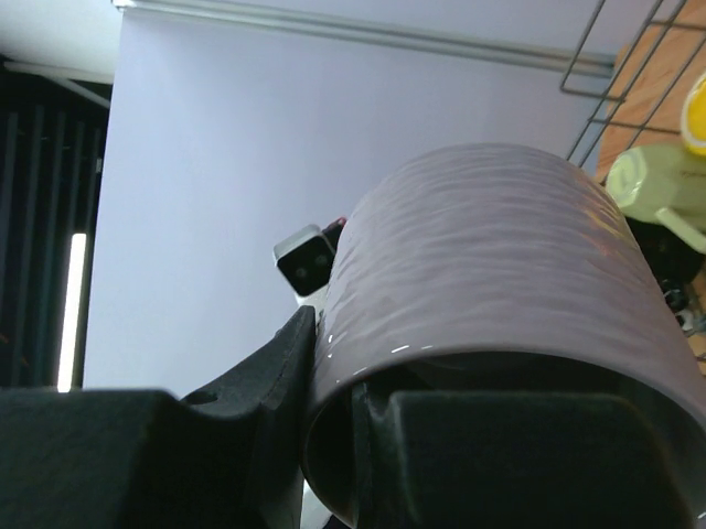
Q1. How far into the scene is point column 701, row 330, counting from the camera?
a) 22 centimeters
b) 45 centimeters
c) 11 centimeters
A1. b

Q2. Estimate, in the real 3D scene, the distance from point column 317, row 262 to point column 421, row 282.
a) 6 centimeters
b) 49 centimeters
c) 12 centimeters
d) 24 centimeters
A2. d

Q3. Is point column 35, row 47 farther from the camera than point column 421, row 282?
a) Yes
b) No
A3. a

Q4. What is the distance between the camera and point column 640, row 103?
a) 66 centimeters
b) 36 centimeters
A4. a

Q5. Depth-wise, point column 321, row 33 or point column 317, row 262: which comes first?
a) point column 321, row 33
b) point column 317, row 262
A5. b

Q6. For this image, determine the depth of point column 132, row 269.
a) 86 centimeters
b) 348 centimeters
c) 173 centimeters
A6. a

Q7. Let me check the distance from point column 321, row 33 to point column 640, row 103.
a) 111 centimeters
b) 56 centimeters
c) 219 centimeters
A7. b

